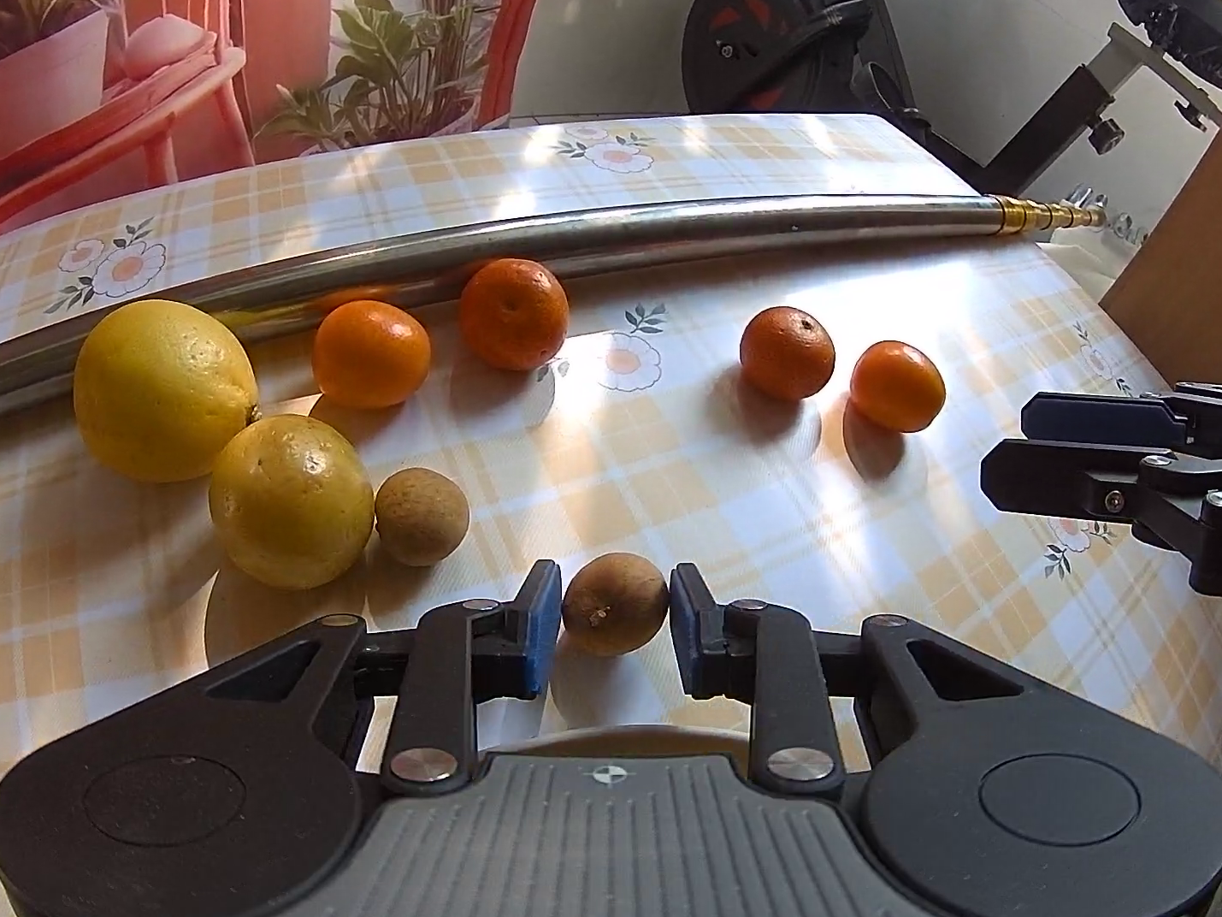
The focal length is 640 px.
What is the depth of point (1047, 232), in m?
0.461
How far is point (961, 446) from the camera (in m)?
0.253
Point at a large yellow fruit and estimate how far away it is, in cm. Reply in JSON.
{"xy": [164, 384], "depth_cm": 14.2}
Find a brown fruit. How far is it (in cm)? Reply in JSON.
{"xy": [616, 600], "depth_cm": 14.4}
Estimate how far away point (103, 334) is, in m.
0.138
